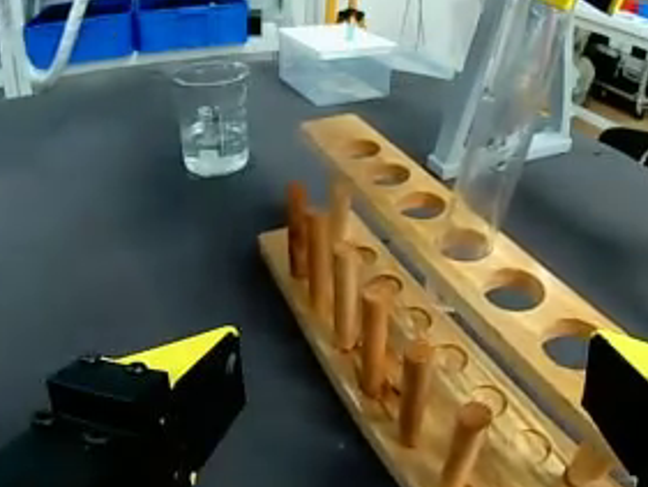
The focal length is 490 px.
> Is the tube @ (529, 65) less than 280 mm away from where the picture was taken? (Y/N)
Y.
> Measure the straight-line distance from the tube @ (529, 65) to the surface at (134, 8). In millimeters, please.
~2031 mm.
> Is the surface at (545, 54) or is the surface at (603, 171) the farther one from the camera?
The surface at (603, 171).
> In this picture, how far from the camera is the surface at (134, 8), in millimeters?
~1741 mm.
